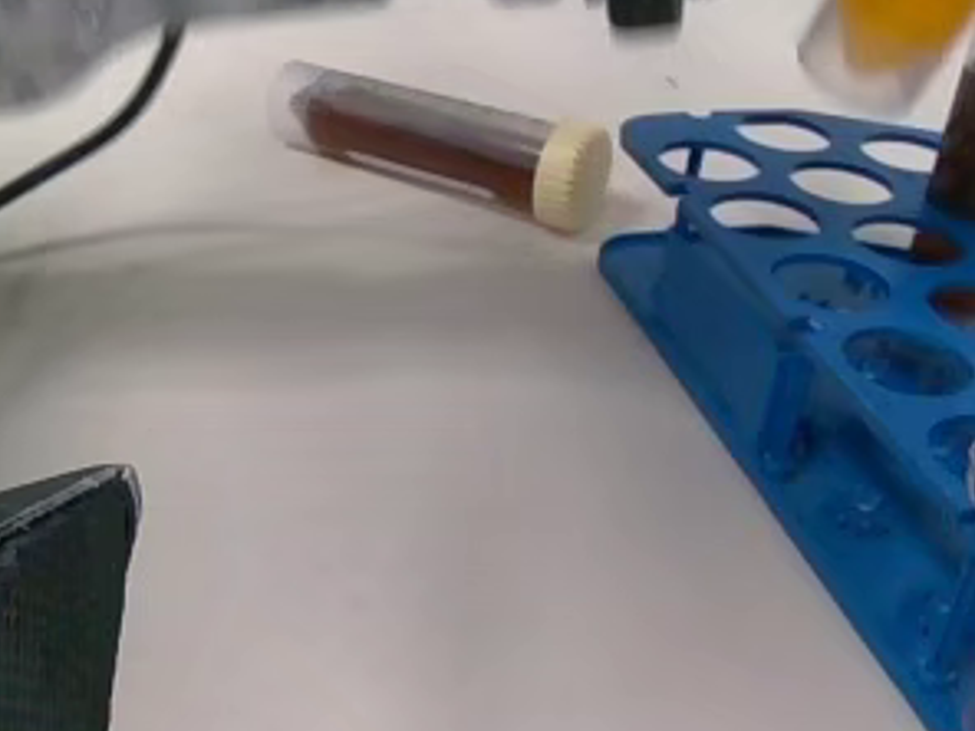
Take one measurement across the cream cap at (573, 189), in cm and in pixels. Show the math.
Actual size ~ 3.2 cm
Endpoints: (573, 123), (573, 232)
Size in pixels = 232 - 123 = 109 px
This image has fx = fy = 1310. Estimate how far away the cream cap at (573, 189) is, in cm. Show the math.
Distance from the camera = focal length * actual size / size in pixels = 1310 * 3.2 / 109 = 38.5 cm
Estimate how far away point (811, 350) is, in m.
0.269
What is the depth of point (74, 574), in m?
0.090
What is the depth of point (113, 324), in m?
0.351
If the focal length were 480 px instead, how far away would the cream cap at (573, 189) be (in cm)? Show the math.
Distance from the camera = focal length * actual size / size in pixels = 480 * 3.2 / 109 = 14.1 cm
